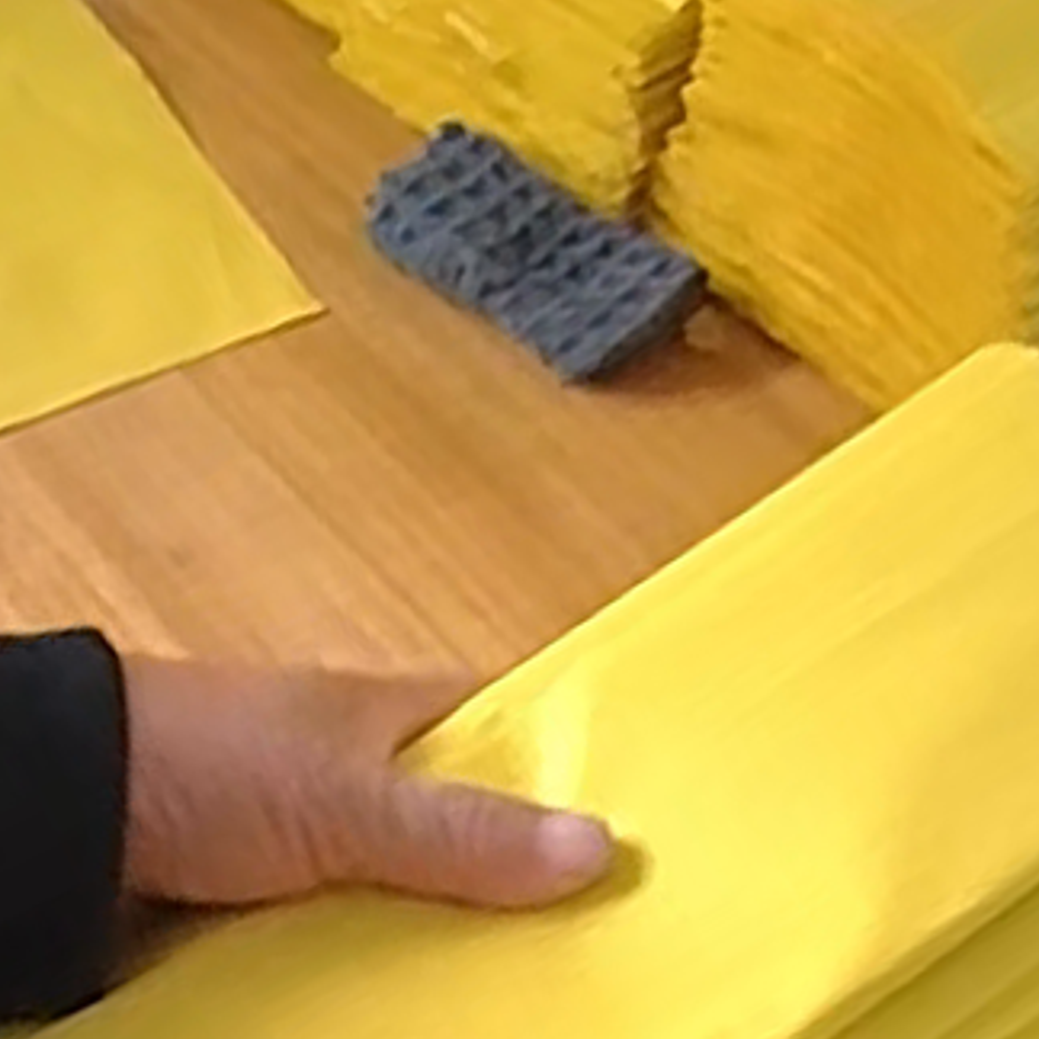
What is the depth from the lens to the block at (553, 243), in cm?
63.6
